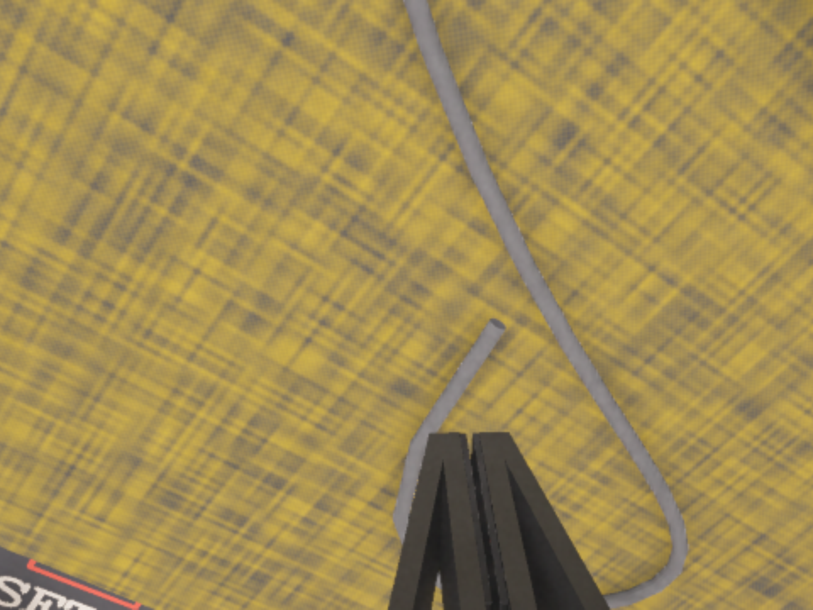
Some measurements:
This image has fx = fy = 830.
Prompt: need to line up on the surface at (625,502), how much each way
[millimetres]
Response: The lateral and vertical move bringing the gripper in line with the surface at (625,502) is 51 mm right and 76 mm down.

Prompt: The surface at (702,458): left or right of the hand?
Response: The surface at (702,458) lies to the gripper's right.

Prompt: Depth to the surface at (625,502), please. [millimetres]
Response: The distance between the lens and the surface at (625,502) is 204 mm.

Prompt: Forward distance along the tool axis, fingertips to the surface at (702,458)? [millimetres]
Response: The forward offset of the surface at (702,458) from the gripper's fingertips along the gripper's axis is 79 mm.

